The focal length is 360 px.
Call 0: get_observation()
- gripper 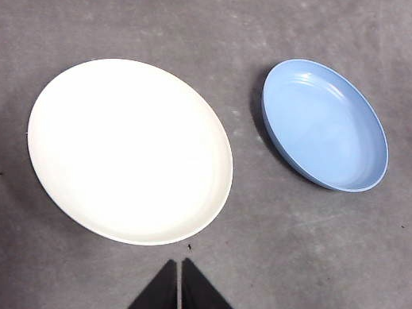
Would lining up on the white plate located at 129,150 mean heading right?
No.
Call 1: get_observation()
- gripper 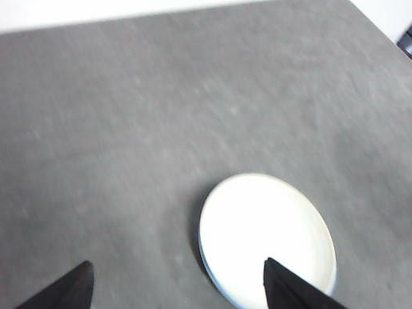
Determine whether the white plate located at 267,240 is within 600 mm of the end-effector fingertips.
Yes.
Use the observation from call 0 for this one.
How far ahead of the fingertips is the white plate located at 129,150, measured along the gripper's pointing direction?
259 mm from the fingertips.
